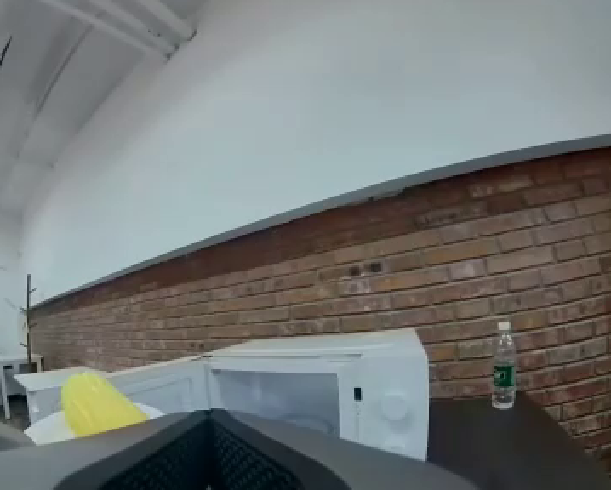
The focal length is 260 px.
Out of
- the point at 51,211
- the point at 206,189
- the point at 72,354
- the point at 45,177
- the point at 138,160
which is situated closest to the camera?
the point at 206,189

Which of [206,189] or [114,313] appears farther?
[114,313]

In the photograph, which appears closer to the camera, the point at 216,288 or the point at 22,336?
the point at 216,288

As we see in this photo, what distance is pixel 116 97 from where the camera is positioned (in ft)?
5.252

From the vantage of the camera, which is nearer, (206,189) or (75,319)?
(206,189)

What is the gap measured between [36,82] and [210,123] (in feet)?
6.653

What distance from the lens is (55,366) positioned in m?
1.701

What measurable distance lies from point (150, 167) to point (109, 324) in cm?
113.9

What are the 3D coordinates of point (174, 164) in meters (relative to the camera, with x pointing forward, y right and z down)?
(1.166, -0.626, -0.430)

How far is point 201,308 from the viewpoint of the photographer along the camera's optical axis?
3.663 feet

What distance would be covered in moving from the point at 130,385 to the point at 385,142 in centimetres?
92.5

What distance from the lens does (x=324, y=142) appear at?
2.946 ft

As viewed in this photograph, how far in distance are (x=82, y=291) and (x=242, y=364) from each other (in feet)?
6.813

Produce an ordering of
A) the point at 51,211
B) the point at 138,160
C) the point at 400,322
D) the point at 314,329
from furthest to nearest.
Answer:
1. the point at 51,211
2. the point at 138,160
3. the point at 314,329
4. the point at 400,322

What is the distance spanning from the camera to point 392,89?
0.844 meters

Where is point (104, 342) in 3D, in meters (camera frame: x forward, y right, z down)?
(1.377, -1.418, 0.695)

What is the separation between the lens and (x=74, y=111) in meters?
1.675

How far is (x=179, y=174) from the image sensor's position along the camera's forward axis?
1136 millimetres

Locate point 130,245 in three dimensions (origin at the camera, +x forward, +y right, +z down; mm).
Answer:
(1208, -957, -23)

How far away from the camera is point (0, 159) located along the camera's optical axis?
166.4cm

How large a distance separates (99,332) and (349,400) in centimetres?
192.9

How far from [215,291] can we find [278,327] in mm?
353

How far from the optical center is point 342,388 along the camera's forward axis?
0.403 metres
